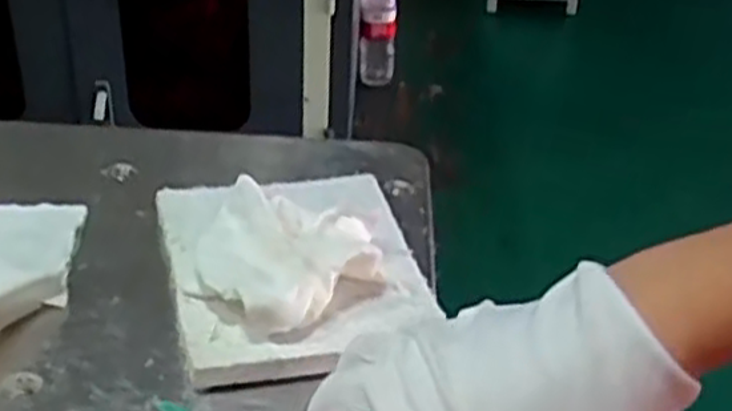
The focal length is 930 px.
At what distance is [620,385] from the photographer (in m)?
0.327

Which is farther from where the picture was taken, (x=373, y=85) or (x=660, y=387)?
(x=373, y=85)

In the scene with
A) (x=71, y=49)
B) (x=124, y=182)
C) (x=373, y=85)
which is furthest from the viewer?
(x=373, y=85)

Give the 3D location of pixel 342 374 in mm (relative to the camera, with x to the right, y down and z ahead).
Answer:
(-10, 69, 380)

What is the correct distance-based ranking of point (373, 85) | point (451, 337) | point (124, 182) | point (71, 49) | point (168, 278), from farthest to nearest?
point (373, 85)
point (71, 49)
point (124, 182)
point (168, 278)
point (451, 337)

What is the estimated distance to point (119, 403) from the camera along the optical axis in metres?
0.429

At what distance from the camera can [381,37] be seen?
237.6cm

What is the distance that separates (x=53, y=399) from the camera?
0.432 meters

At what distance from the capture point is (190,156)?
62.0cm

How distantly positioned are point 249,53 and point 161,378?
4.341ft

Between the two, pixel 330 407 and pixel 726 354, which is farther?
pixel 330 407

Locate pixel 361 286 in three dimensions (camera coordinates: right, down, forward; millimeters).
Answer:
(-2, 42, 485)

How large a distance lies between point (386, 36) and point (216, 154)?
5.912 feet

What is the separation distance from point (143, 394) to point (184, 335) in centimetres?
3.4

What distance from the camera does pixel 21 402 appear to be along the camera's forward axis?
1.407ft

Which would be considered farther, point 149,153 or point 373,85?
point 373,85

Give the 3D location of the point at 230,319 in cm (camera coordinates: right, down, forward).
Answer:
(-6.7, 5.7, 45.8)

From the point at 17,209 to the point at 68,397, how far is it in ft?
0.535

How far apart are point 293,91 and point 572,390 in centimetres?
149.7

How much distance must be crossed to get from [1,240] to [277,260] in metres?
0.166

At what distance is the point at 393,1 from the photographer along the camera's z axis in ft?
7.660

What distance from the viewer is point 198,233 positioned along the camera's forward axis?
502 mm

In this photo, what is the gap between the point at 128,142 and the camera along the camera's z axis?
0.611 m
